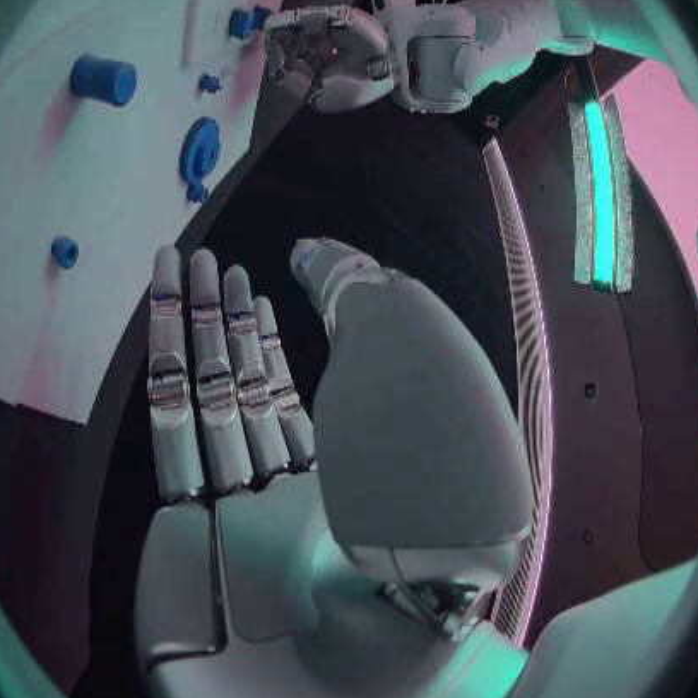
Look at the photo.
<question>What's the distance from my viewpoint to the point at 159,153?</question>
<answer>4.8 inches</answer>
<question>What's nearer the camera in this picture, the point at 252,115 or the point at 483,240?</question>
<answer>the point at 252,115</answer>
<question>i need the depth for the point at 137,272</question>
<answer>6.4 inches</answer>
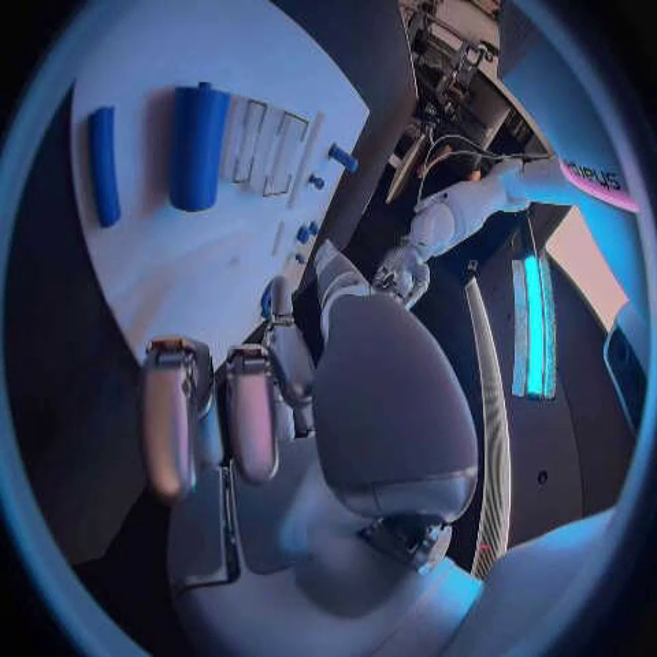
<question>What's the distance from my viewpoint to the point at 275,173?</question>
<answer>5.9 inches</answer>
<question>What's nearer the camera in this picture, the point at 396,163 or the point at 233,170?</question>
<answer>the point at 233,170</answer>
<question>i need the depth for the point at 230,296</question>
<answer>9.1 inches</answer>
